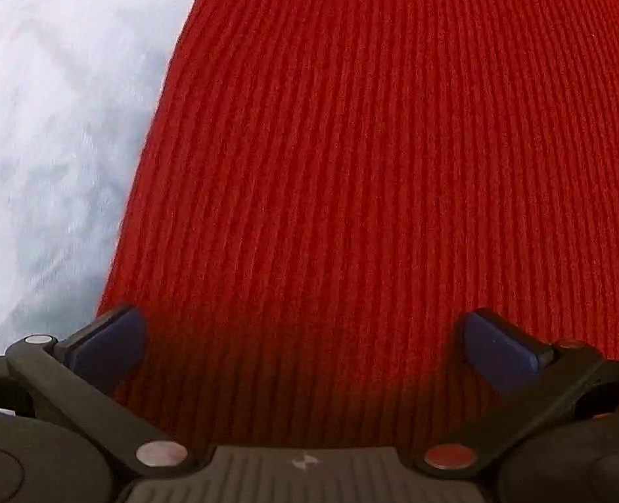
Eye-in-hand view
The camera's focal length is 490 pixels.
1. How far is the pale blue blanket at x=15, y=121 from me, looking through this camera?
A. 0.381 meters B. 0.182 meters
B
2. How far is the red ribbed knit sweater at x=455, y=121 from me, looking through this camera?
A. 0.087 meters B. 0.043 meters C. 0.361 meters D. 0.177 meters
D
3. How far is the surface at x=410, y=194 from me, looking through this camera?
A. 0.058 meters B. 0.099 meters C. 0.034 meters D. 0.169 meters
D
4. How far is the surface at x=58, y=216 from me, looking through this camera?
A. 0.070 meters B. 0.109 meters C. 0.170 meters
C
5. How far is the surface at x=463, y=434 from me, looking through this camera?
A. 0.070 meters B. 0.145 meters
A
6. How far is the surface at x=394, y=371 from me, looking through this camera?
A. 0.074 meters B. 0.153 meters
B
